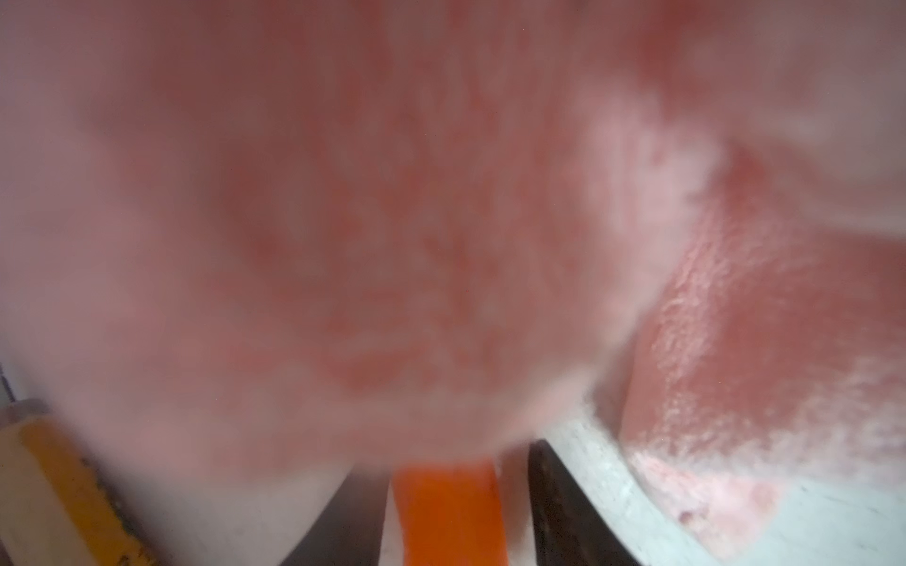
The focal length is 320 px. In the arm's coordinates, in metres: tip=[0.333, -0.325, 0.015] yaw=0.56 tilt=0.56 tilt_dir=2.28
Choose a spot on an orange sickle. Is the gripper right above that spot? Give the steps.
Orange sickle: at (448, 514)
Where the gripper would land: (454, 457)
Error right in the picture ~ -0.001 m
Error up in the picture ~ -0.009 m
Picture right, in the arm's axes = (cos(yaw), sin(yaw)) = (cos(0.56), sin(0.56)) = (0.847, 0.531)
Picture up, in the arm's axes = (-sin(yaw), cos(yaw)) = (-0.531, 0.847)
Move = error right * picture right + error up * picture up = -0.001 * (0.847, 0.531) + (-0.009) * (-0.531, 0.847) = (0.004, -0.008) m
Target = tip + move = (0.333, -0.325) + (0.004, -0.008) = (0.337, -0.333) m
Length of the move = sqrt(0.004**2 + (-0.008)**2) = 0.009 m
Lined up (within 0.02 m)? 0.009 < 0.02, so yes
